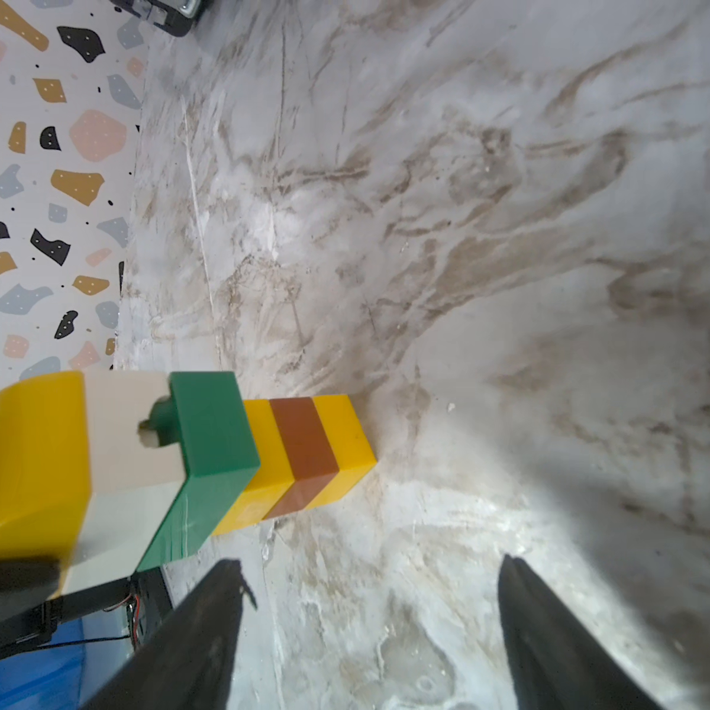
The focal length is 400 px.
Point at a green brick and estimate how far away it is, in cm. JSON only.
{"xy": [200, 420], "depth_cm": 11.1}
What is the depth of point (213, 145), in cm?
29.6
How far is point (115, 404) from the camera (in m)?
0.100
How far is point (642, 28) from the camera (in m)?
0.097
